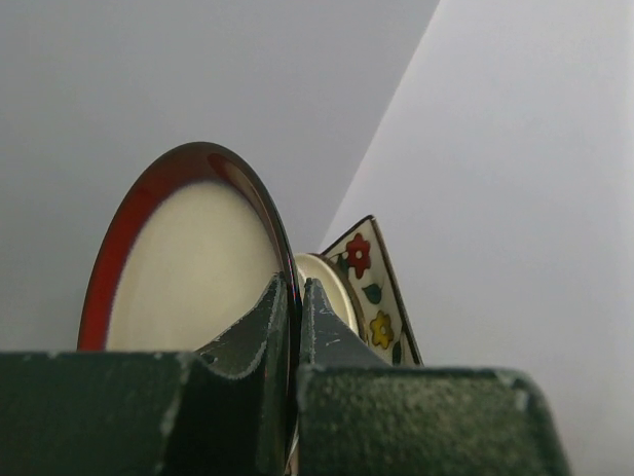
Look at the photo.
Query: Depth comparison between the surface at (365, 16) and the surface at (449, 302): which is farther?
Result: surface at (449, 302)
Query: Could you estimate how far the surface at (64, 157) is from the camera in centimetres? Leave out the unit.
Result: 36.6
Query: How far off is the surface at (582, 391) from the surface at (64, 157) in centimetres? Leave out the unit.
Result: 91.2
